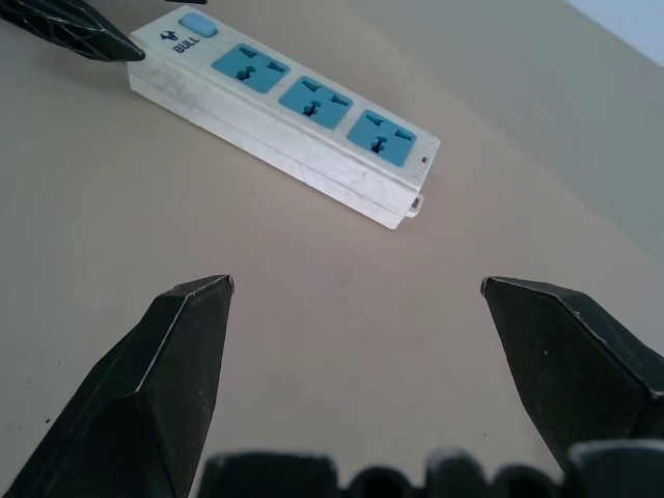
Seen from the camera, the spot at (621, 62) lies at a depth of 496 millimeters.
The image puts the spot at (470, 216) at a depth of 294 millimeters.
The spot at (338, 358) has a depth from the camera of 201 millimeters.
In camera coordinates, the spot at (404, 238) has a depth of 260 millimeters.
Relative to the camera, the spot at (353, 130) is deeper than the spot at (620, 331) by 175 millimeters.
